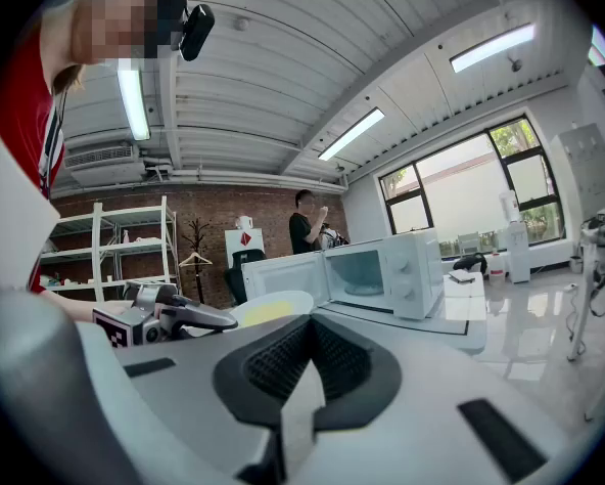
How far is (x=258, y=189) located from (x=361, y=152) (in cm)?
204.4

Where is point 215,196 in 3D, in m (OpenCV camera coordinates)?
(-1.423, -0.729, 2.273)

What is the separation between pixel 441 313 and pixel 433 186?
9.683 ft

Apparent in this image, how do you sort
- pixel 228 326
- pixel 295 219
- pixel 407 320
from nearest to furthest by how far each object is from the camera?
pixel 228 326 → pixel 407 320 → pixel 295 219

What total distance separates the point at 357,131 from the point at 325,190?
5.696 feet

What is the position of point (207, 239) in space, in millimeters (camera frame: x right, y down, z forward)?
(-1417, -33, 2124)

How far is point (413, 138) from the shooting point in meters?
2.000

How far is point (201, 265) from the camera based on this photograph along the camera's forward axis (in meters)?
2.014

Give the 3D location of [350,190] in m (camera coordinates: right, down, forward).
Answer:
(1.125, -1.231, 3.446)

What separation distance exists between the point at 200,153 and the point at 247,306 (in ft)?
8.515

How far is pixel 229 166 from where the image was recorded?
2.352m

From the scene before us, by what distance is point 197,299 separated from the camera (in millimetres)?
1855

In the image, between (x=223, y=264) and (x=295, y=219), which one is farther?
(x=223, y=264)

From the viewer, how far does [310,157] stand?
8.213 feet

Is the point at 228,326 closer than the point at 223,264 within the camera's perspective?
Yes

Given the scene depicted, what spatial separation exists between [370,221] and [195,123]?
3.404m

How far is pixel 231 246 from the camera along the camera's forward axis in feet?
5.829

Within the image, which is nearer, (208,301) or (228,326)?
(228,326)

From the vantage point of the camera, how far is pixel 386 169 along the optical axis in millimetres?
2681

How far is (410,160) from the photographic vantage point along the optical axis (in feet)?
7.615

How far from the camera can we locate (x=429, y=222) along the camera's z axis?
2.278 meters

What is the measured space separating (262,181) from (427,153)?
120.40 inches

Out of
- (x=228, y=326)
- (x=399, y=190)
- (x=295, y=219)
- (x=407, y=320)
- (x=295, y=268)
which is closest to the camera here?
(x=228, y=326)
